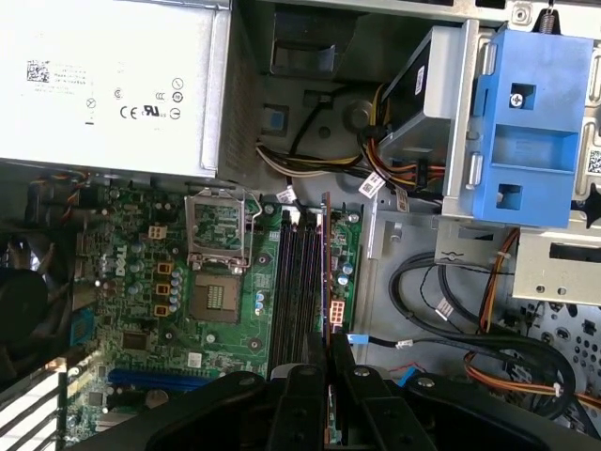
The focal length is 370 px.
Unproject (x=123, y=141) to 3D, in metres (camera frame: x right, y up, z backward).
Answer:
(-0.083, 0.041, -0.171)

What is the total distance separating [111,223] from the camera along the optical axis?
0.317 m

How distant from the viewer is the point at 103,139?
0.171 m

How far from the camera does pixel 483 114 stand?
169 mm

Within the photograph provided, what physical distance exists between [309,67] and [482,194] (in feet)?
0.321

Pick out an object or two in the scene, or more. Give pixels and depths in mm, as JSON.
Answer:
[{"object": "processor socket", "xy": [218, 296], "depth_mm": 321}]

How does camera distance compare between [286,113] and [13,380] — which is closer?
[13,380]

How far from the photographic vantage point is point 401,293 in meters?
0.337

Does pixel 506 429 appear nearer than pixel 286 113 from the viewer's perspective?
Yes

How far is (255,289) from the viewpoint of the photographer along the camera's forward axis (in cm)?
32.2

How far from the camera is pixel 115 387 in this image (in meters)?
0.323

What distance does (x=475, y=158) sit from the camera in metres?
0.166

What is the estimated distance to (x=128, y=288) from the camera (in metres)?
0.320

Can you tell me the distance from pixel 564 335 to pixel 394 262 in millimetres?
136

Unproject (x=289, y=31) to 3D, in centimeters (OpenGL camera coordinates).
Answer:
(-0.5, 9.1, -16.9)

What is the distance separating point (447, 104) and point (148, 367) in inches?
12.31

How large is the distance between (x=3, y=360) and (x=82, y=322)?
0.335 ft

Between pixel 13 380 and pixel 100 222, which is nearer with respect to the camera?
pixel 13 380
